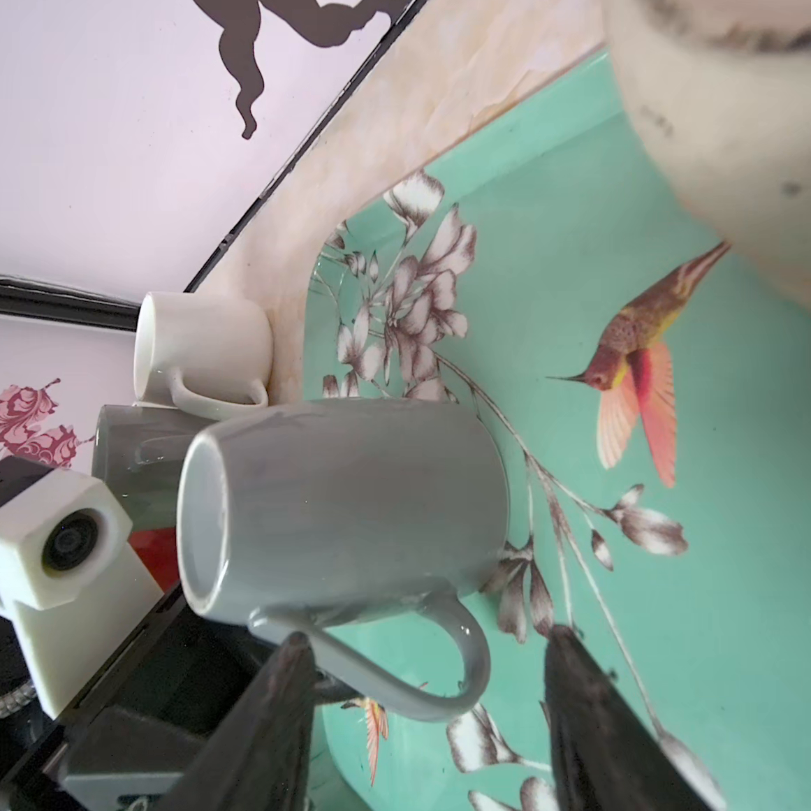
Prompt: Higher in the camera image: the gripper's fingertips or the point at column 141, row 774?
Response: The gripper's fingertips.

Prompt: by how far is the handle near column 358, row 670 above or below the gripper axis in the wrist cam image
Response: 1.8 inches down.

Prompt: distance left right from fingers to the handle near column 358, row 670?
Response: 0.9 inches left.

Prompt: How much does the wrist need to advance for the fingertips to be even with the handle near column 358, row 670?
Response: 1.2 inches.

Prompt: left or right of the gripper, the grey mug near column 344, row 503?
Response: Left.

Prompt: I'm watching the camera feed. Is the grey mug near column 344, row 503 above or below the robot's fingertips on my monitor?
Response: Above.

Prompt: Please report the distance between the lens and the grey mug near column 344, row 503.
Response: 6.0 inches.

